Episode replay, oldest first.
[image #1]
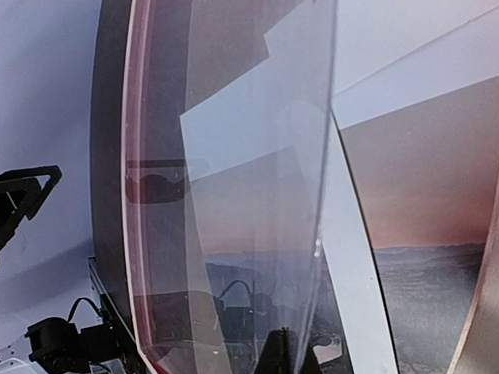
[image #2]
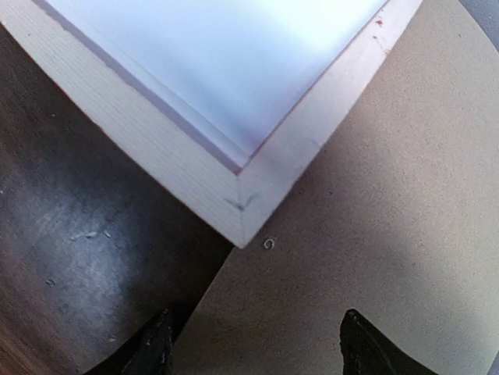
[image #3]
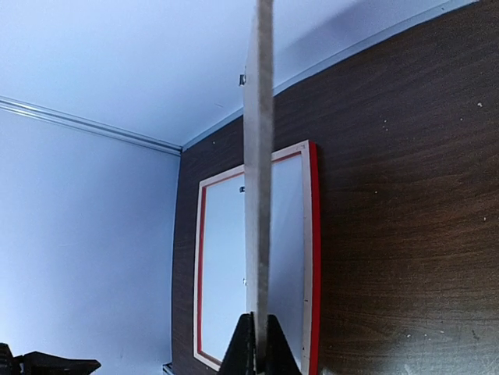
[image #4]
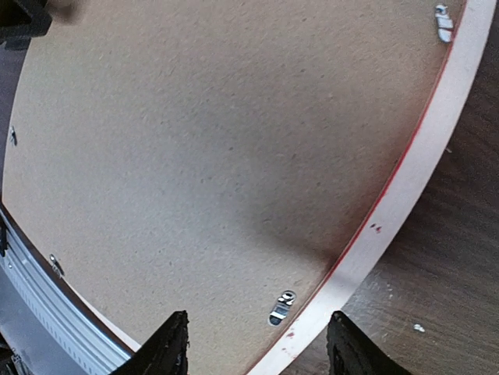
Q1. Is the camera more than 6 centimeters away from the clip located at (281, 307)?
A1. Yes.

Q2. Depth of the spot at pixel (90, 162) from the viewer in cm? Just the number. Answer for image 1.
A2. 55.9

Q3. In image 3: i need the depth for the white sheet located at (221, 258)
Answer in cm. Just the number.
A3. 54.2

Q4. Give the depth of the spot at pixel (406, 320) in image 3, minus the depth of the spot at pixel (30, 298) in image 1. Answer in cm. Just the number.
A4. -32.3

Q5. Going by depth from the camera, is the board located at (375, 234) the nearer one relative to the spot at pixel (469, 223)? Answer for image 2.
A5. Yes.

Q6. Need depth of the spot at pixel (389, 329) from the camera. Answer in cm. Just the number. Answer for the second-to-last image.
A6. 26.6

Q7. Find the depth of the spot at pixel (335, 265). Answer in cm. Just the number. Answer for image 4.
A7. 12.2

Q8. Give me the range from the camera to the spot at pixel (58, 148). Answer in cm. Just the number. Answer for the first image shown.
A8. 55.4

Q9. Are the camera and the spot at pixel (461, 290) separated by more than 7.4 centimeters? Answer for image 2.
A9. Yes.

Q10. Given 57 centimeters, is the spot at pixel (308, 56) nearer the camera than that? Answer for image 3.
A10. Yes.

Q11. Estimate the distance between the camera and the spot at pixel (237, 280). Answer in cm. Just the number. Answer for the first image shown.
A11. 20.4

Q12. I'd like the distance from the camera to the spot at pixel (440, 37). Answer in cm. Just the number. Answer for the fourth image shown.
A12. 9.4

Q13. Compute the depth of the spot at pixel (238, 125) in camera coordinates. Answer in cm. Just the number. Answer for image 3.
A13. 60.6

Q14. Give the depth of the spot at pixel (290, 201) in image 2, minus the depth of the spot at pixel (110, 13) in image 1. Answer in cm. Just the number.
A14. -33.0

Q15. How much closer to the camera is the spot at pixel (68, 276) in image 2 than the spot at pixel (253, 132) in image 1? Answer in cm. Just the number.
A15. 9.6

